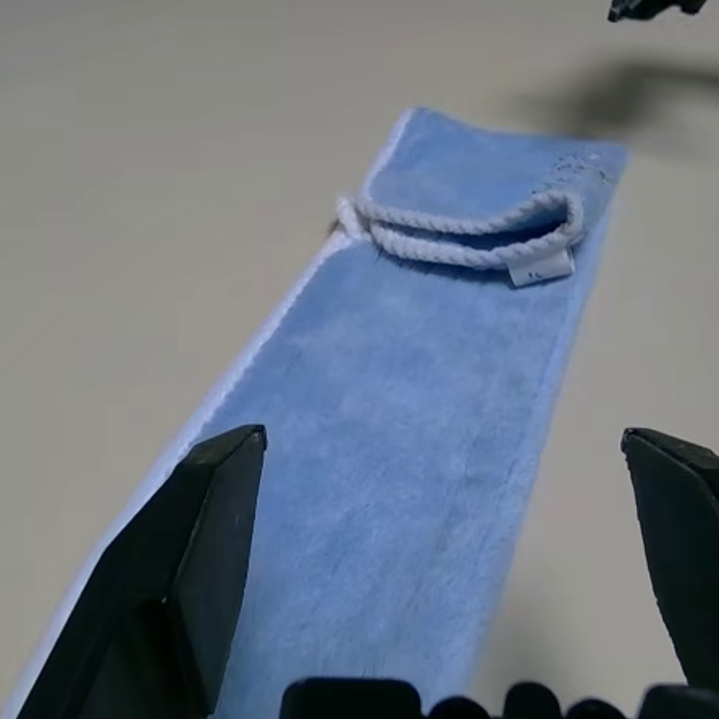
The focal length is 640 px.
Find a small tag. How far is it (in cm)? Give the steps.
Pixel: (558, 264)
Edge pixels: (511, 275), (572, 259)
Apparent size = sqrt((572 - 511)^2 + (275 - 259)^2) = 63 px
True size: about 2.6 cm
Depth = focal length * true size / apparent size = 640 * 2.6 / 63 = 26.4 cm
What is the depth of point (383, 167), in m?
0.34
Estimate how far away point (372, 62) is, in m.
0.44
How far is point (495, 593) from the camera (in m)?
0.19
